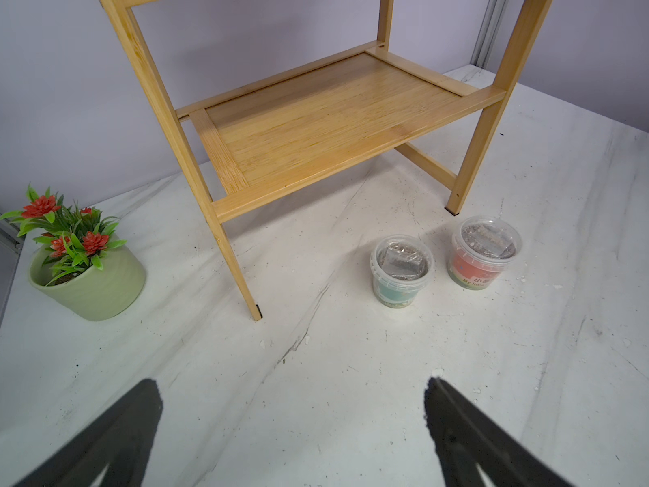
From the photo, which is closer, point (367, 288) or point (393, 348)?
point (393, 348)

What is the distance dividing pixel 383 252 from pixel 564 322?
21.7 cm

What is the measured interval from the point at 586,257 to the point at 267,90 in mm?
478

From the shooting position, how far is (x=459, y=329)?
1.132 feet

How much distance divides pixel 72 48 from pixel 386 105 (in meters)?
0.492

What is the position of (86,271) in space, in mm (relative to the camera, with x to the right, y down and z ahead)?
(-280, 31, 292)

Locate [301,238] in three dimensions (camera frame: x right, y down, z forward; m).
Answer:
(-0.040, -0.008, 0.439)

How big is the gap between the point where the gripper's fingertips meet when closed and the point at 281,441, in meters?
0.231

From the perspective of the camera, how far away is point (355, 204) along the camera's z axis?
18.89 inches

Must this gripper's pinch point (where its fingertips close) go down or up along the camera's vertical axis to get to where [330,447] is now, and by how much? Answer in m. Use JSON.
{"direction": "down", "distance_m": 0.139}

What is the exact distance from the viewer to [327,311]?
36.2 cm

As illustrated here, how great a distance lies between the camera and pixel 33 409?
0.293 meters

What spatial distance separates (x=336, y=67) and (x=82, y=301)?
454 millimetres

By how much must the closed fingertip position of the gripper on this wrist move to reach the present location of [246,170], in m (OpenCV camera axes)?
(-0.068, -0.118, 0.170)

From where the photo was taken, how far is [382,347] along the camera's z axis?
333 millimetres

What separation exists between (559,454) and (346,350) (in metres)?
0.203

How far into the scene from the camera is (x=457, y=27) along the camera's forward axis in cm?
72.3

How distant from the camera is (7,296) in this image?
0.396m

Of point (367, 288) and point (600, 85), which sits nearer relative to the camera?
point (367, 288)

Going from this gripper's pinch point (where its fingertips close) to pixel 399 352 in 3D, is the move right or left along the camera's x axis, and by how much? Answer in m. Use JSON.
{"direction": "right", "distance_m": 0.095}

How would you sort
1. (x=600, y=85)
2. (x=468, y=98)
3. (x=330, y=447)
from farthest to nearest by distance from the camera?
(x=600, y=85), (x=468, y=98), (x=330, y=447)

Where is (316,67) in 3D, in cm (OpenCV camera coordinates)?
(-1.4, -24.2, 39.9)

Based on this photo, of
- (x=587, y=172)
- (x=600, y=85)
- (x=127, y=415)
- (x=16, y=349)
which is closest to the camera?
(x=127, y=415)

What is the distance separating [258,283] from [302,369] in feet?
0.423

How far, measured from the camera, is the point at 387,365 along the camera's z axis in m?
0.321

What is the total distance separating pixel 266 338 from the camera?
13.41 inches
